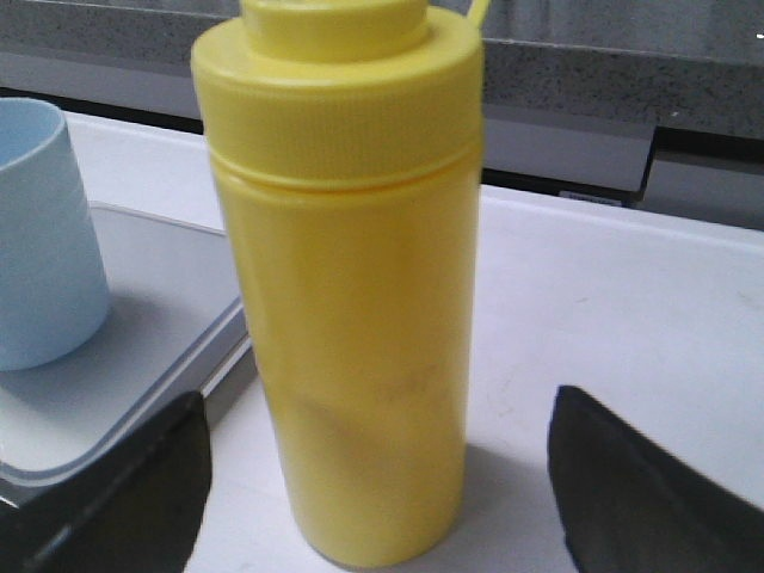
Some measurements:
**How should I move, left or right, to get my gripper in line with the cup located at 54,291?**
Left

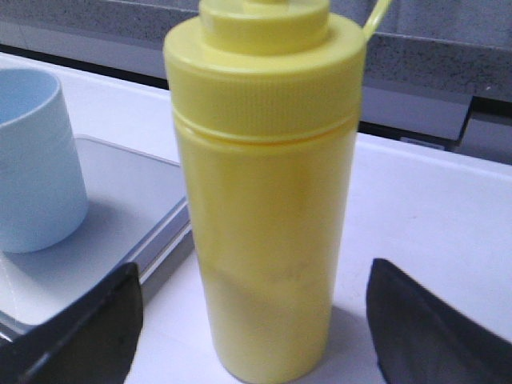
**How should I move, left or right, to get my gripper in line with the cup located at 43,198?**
Left

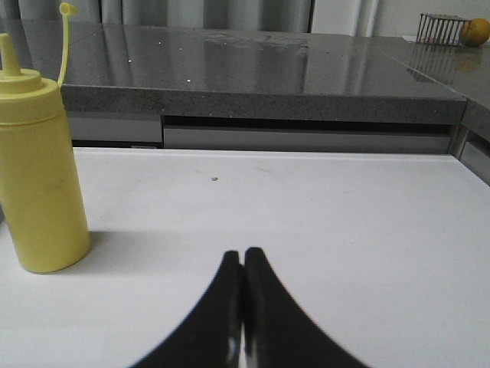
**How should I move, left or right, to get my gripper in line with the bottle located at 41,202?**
Left

